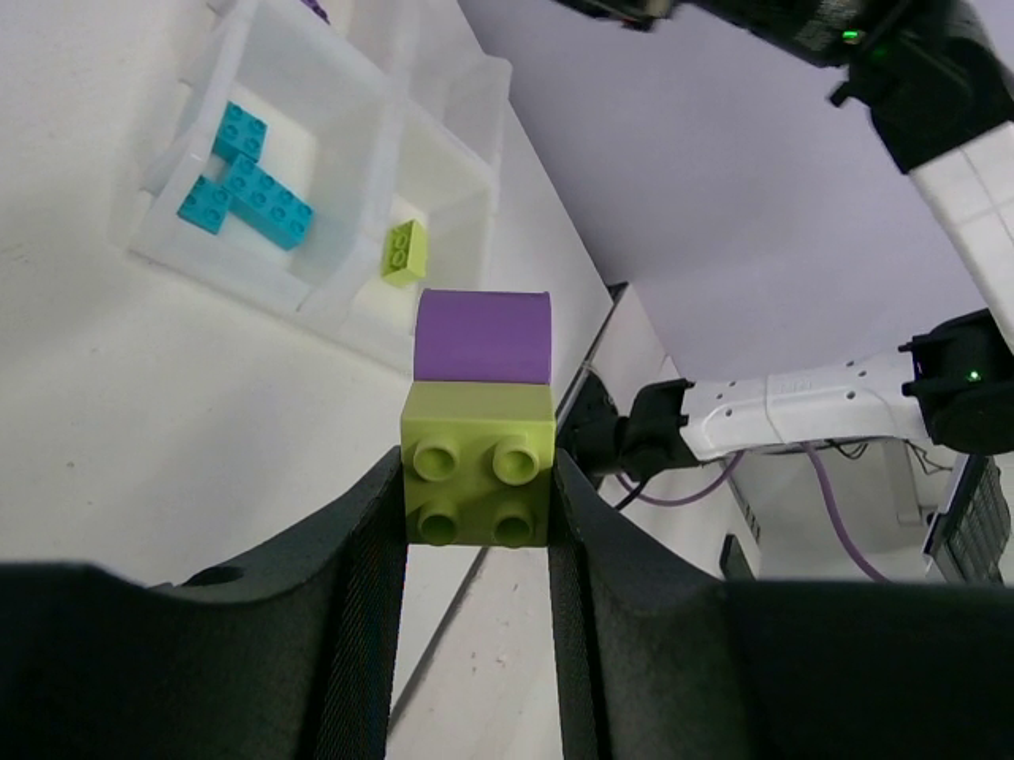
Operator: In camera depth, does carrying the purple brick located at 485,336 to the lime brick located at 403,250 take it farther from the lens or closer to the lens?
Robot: farther
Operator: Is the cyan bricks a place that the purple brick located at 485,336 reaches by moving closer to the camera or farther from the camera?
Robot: farther
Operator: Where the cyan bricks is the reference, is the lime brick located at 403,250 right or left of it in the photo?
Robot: right
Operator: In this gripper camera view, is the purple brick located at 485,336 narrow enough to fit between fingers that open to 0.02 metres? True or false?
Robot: false
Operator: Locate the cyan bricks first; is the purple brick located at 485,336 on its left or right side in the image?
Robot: right
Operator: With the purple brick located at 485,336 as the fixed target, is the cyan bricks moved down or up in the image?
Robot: down
